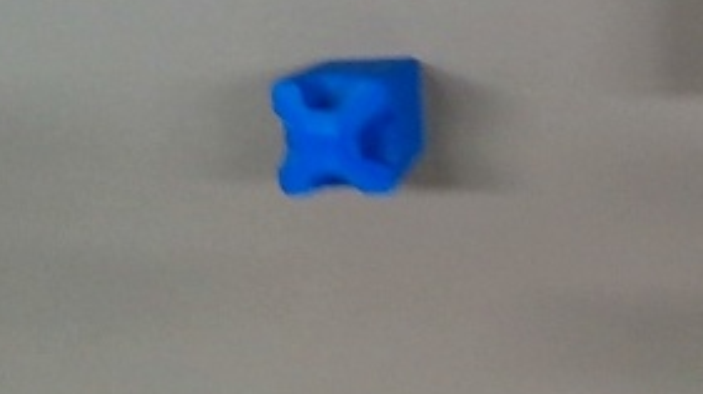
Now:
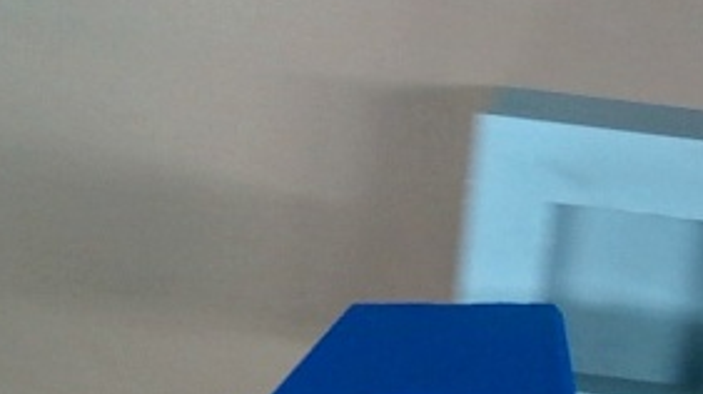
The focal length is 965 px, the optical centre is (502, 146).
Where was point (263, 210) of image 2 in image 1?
[589, 0]
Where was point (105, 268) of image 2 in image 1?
[476, 69]
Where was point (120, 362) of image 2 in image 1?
[498, 140]
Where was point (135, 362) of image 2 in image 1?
[509, 138]
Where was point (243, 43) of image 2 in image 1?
out of view
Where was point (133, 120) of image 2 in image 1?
out of view
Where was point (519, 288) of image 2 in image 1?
out of view
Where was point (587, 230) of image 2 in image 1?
out of view
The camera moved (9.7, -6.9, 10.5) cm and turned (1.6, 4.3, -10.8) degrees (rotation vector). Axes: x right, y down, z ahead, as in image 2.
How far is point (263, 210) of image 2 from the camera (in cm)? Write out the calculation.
In image 1: (589, 0)
Lens distortion: small
Without the rotation = (589, 0) rotated by (-1.6, -4.3, 10.8) degrees = (540, 40)
Shift in x = 540 - 263 = 277 px
Pixels from centre = 540 - 502 = 38 px
Depth = (focal length * move right - pixels from centre * move ahead) / shift = (965 * 9.7 - 38 * 10.5) / 277 = (9360.5 - 399) / 277 = 8961.5 / 277 = 32.4 cm
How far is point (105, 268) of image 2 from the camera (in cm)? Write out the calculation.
In image 1: (476, 69)
Lens distortion: small
Without the rotation = (476, 69) rotated by (-1.6, -4.3, 10.8) degrees = (416, 85)
Shift in x = 416 - 105 = 311 px
Pixels from centre = 416 - 502 = -86 px
Depth = (focal length * move right - pixels from centre * move ahead) / shift = (965 * 9.7 - (-86) * 10.5) / 311 = (9360.5 - (-903)) / 311 = 10263.5 / 311 = 33.0 cm
